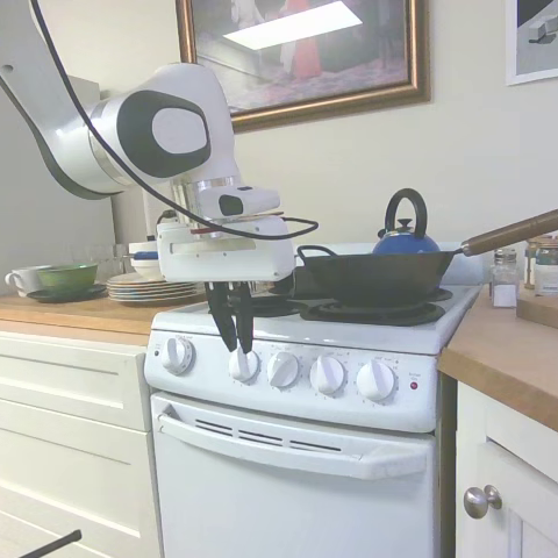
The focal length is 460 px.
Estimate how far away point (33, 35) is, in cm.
46.0
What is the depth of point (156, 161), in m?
0.450
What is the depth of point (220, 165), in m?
0.534
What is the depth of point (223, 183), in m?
0.536
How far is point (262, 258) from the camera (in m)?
0.534
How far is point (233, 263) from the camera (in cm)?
55.9
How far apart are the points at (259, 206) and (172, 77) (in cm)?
16.5
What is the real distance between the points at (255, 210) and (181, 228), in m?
0.128
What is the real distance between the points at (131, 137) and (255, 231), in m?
0.161
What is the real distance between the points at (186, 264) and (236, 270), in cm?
8.3
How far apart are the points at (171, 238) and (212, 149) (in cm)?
15.1
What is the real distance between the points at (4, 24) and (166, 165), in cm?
19.1
